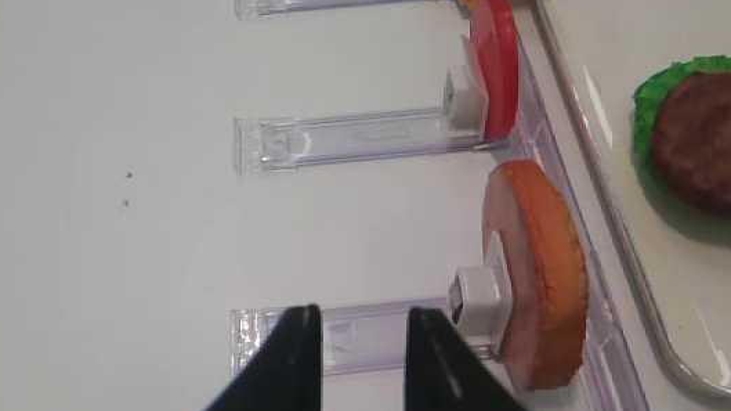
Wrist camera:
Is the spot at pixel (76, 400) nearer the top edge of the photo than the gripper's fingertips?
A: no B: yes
A: no
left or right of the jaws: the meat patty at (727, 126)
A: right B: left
A: right
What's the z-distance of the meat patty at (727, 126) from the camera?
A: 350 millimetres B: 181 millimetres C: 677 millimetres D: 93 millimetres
A: 350 millimetres
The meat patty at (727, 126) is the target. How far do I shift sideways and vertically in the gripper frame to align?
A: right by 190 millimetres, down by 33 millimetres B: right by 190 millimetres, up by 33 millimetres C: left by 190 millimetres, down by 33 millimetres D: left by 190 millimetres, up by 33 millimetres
A: right by 190 millimetres, down by 33 millimetres
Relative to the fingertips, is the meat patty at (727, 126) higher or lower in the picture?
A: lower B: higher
B: higher
